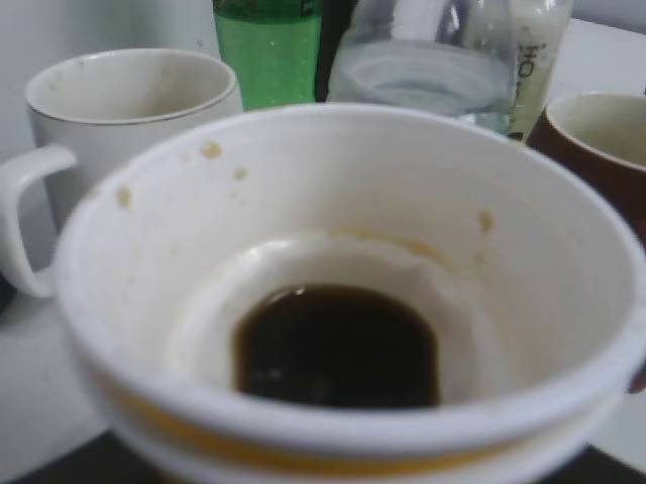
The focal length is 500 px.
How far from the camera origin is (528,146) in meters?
0.21

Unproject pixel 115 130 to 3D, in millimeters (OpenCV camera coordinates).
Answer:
(-72, -33, 173)

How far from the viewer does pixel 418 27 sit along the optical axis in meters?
0.14

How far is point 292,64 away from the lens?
0.27 meters

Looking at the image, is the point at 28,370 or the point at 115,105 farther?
the point at 115,105

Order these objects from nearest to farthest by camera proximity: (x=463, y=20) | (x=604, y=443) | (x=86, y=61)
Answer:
(x=463, y=20) < (x=604, y=443) < (x=86, y=61)

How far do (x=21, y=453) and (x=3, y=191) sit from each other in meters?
0.08

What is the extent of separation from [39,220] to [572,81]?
436mm

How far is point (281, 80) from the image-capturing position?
272 mm

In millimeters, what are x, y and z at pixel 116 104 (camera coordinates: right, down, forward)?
(-96, -56, 232)

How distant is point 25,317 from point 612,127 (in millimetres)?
266

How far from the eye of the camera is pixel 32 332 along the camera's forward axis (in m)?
0.20

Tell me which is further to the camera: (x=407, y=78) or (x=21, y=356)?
(x=21, y=356)

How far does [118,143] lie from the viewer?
0.18 metres

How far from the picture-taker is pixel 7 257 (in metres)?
0.17

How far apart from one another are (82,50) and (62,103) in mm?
139

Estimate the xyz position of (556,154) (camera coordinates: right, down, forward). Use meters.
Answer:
(0.089, -0.027, 0.190)

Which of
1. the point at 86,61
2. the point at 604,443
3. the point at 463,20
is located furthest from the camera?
the point at 86,61

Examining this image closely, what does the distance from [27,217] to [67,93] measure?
84 millimetres

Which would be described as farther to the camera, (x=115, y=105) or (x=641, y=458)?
(x=115, y=105)

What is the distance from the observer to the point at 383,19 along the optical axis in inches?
5.48

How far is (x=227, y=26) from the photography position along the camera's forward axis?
0.26 meters
